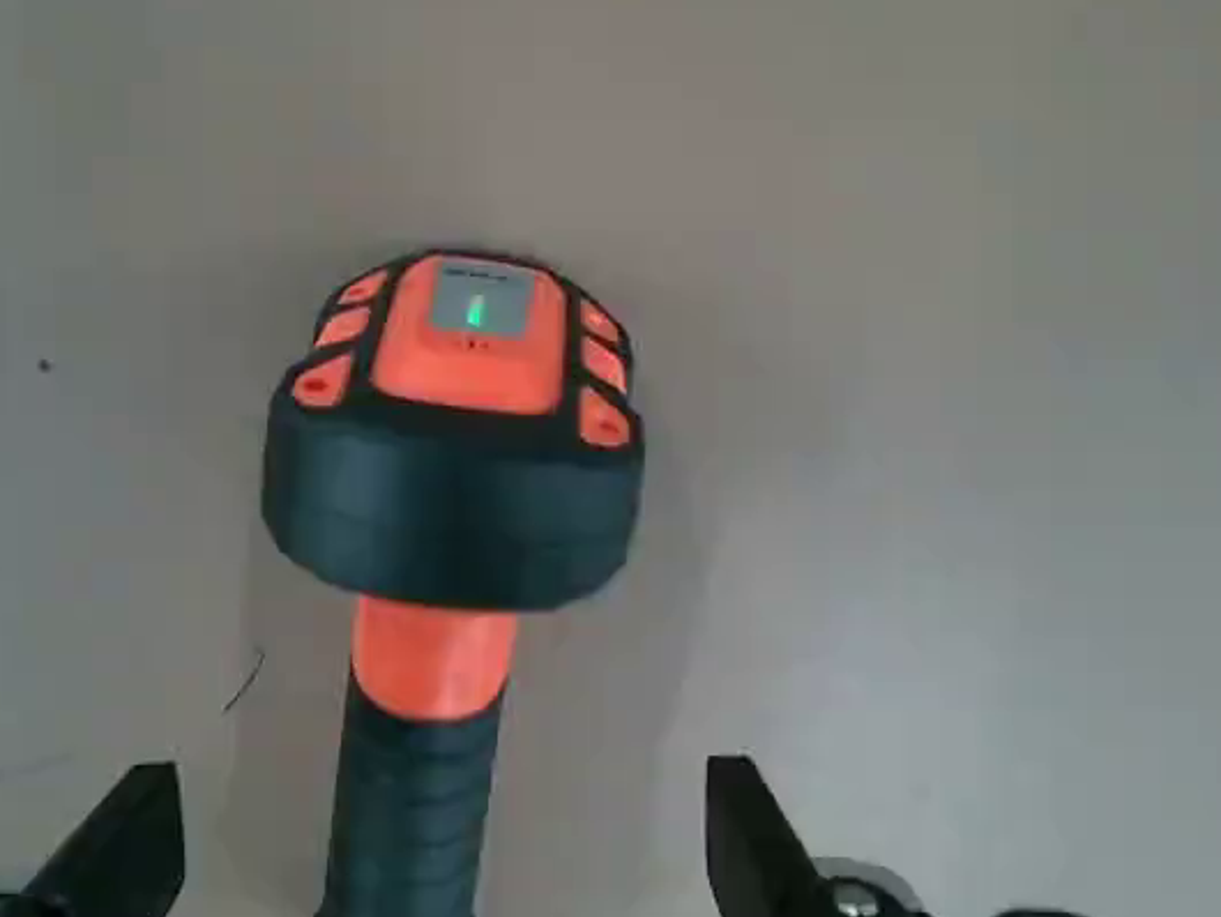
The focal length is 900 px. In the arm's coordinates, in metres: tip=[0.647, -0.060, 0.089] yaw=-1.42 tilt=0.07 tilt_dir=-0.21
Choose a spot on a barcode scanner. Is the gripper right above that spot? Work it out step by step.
Barcode scanner: at (452, 427)
Going straight down, the gripper lands at: (453, 749)
Gap right in the image ≈ 0.001 m
Gap up in the image ≈ 0.060 m
Image right, in the arm's axes = (cos(yaw), sin(yaw)) = (cos(-1.42), sin(-1.42)) = (0.150, -0.989)
Image up, in the arm's axes = (-sin(yaw), cos(yaw)) = (0.989, 0.150)
Move = gap right × image right + gap up × image up = 0.001 × (0.150, -0.989) + 0.060 × (0.989, 0.150) = (0.059, 0.008) m
Goal = tip + move = (0.647, -0.060) + (0.059, 0.008) = (0.706, -0.052) m
Distance to move = √(0.059² + 0.008²) = 0.060 m
Lined up (within 0.02 m)? 0.060 ≥ 0.02, so no
